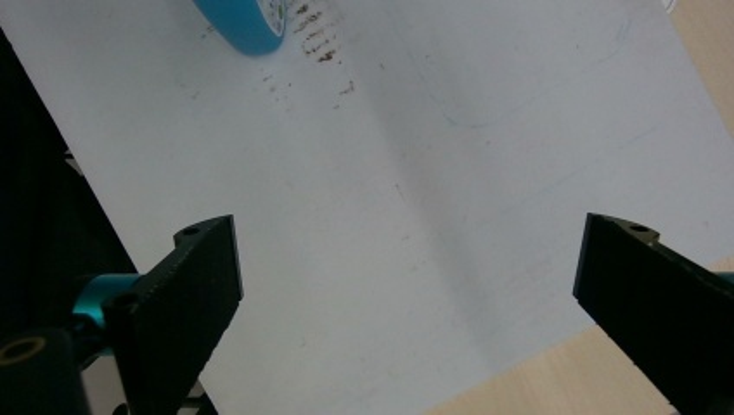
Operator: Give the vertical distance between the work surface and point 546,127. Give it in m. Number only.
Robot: 0.000
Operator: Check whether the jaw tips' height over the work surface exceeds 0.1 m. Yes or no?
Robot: Yes
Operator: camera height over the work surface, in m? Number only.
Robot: 0.326
